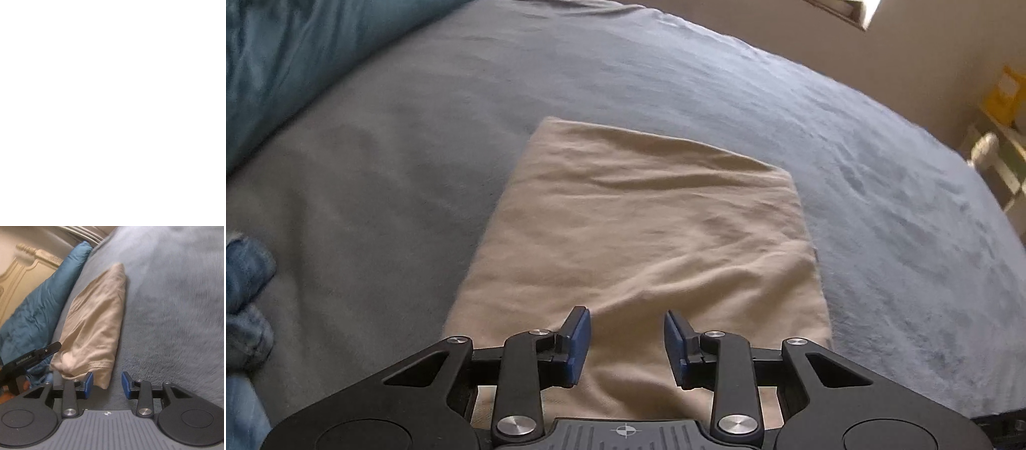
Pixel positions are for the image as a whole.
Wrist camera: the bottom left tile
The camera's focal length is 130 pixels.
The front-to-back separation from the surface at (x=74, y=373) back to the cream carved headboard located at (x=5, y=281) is 66.2 centimetres.
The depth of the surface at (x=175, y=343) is 13.9 centimetres.
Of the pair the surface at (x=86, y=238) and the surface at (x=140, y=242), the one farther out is the surface at (x=86, y=238).
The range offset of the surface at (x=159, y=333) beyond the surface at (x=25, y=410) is 11.6 centimetres.
